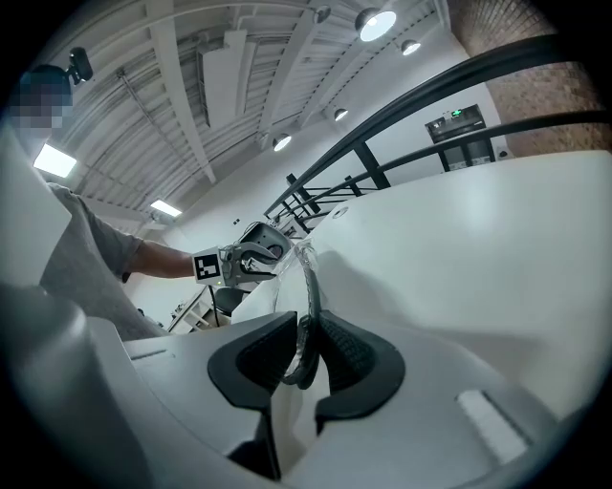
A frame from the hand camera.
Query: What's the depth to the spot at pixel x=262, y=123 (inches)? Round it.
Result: ~120 in.
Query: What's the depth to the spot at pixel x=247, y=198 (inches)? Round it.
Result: ~156 in.
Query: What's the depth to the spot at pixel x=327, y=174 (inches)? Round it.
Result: ~166 in.
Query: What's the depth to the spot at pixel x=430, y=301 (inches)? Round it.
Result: ~4 in.
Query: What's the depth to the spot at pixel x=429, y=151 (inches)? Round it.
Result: ~16 in.
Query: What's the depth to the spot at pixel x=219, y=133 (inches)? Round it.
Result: ~92 in.
